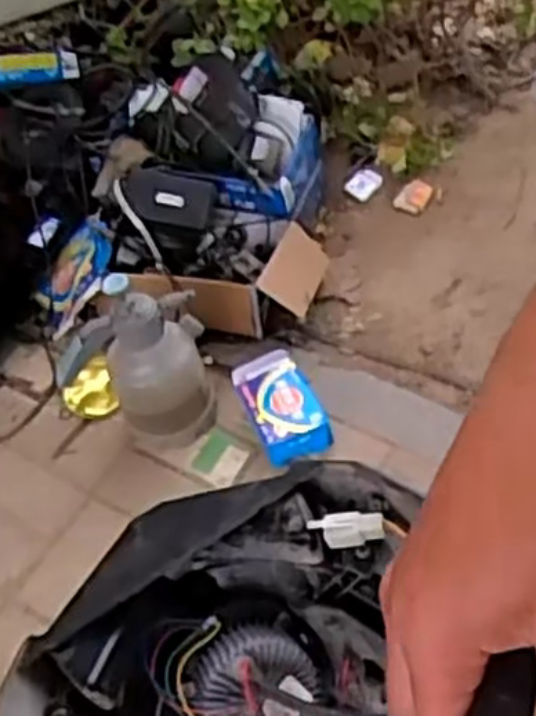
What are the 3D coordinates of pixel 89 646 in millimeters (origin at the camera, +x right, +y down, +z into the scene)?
(-87, 141, 494)

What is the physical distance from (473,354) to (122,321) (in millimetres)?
639

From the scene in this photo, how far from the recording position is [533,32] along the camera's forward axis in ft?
7.335

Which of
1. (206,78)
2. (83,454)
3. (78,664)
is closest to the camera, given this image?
(78,664)

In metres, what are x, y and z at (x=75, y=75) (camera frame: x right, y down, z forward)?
(-0.394, -0.585, 2.005)

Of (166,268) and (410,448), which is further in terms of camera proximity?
(166,268)

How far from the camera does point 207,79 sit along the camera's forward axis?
185.5 cm

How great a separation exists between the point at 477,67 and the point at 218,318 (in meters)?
0.985

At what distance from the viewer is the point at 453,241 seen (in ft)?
6.163

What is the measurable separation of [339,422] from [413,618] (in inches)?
51.98

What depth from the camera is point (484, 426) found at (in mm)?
287

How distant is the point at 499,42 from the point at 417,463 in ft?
4.029

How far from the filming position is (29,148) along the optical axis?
1.907 m

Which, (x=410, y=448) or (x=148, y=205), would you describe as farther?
(x=148, y=205)

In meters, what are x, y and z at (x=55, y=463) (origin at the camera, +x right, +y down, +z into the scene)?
(-0.345, 0.170, 1.635)

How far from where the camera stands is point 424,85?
2.185 m

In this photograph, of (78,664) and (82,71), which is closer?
(78,664)

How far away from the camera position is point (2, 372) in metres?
1.821

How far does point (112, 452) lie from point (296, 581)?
3.751ft

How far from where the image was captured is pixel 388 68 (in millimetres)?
2218

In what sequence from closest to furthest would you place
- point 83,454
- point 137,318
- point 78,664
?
point 78,664 → point 137,318 → point 83,454

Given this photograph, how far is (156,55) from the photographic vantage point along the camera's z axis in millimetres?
2068

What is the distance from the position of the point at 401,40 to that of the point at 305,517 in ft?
6.449
